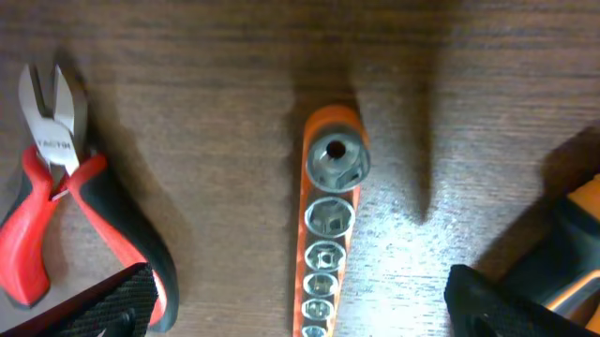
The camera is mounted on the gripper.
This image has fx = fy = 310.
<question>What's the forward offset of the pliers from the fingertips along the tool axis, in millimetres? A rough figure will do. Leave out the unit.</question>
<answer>14</answer>
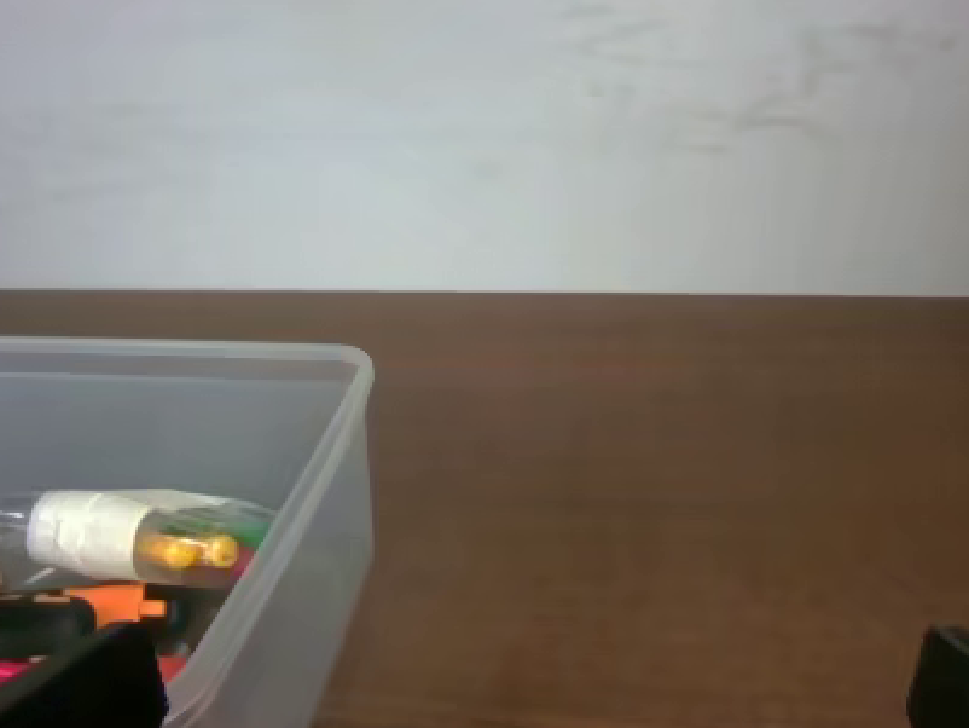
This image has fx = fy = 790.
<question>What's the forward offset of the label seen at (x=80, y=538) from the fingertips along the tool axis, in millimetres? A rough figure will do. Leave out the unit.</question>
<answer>171</answer>
